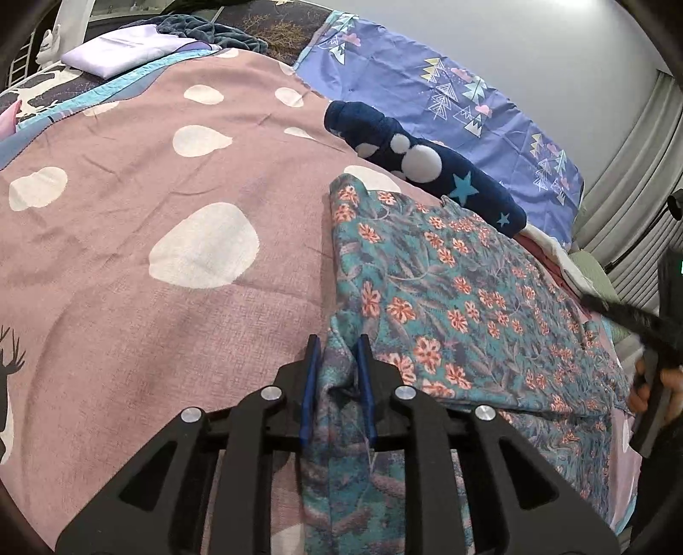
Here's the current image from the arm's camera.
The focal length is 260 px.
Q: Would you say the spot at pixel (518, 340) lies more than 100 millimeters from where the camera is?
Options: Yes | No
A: Yes
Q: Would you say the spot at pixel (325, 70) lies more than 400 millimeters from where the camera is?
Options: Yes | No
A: Yes
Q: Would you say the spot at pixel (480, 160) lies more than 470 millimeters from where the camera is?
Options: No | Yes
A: Yes
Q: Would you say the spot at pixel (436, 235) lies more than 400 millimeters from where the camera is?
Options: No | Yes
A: No
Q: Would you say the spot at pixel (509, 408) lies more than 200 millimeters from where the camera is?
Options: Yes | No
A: No
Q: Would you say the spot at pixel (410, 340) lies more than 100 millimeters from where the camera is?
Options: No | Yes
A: Yes
